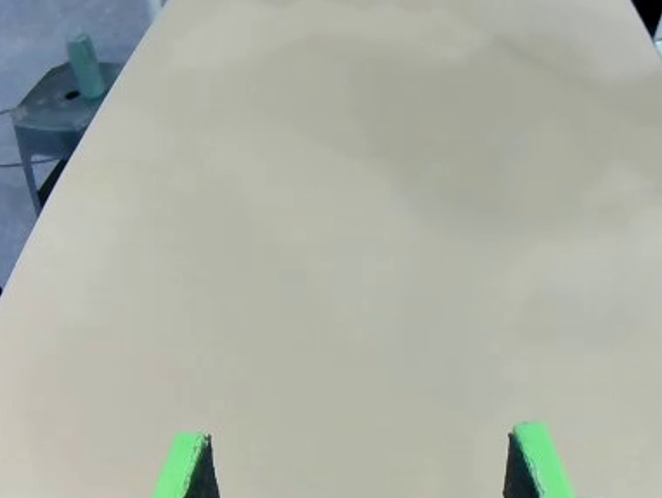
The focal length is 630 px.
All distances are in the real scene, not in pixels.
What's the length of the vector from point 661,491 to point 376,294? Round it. 0.24 m
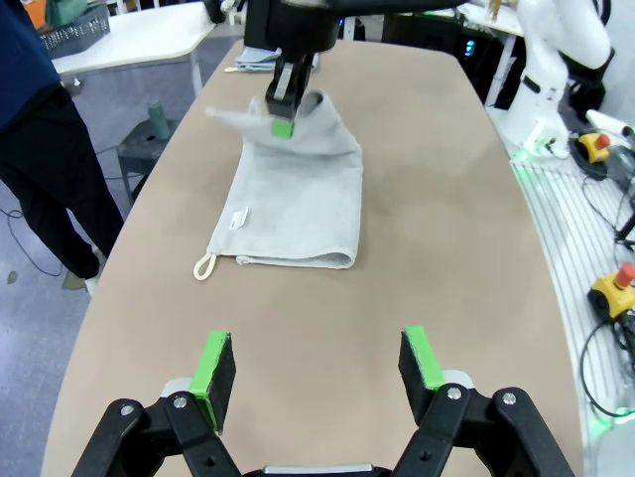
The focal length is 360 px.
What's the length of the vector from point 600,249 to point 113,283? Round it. 0.93 m
